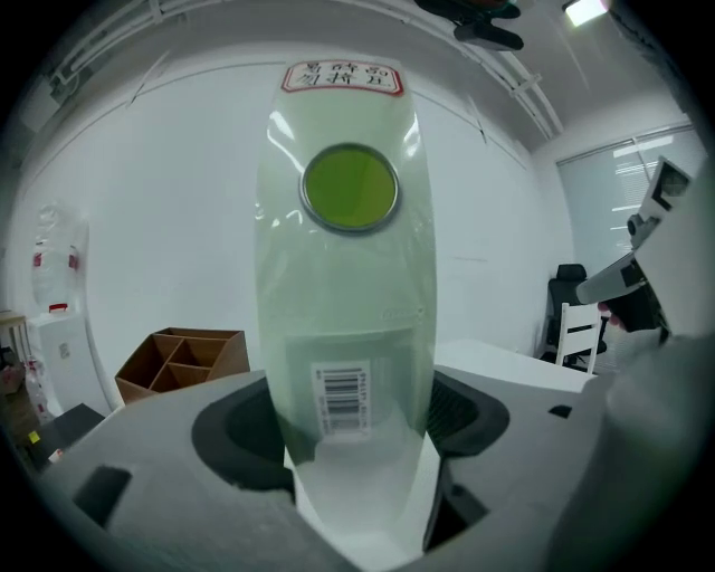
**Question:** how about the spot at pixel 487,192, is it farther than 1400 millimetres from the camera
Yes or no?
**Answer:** No.

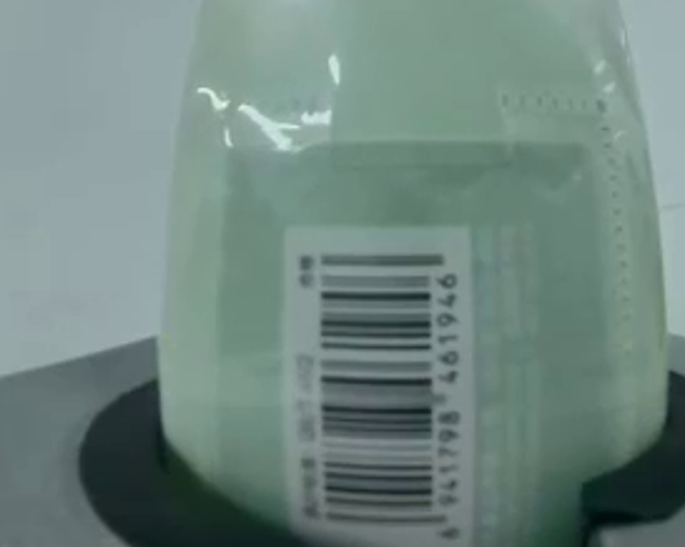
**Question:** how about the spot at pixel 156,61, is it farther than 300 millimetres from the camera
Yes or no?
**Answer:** Yes.

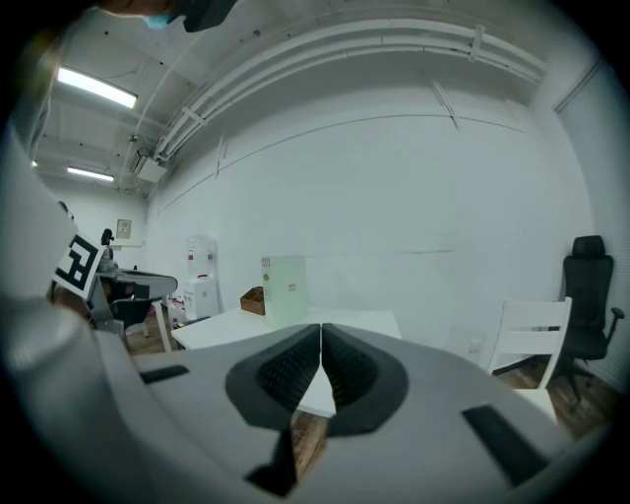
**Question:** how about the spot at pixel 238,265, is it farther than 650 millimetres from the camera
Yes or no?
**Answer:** Yes.

